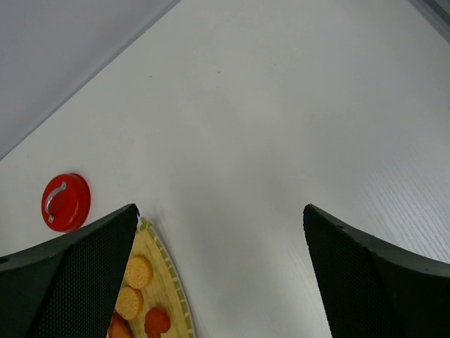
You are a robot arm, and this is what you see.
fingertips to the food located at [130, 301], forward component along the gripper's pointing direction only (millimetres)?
34 millimetres.
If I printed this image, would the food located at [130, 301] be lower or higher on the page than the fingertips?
Lower.
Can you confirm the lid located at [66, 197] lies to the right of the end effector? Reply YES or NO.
NO.
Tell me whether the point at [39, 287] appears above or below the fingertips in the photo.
Below.
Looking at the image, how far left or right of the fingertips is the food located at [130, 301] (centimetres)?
Left by 13.8 centimetres.
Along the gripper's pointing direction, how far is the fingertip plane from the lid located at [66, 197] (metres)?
0.196 metres.
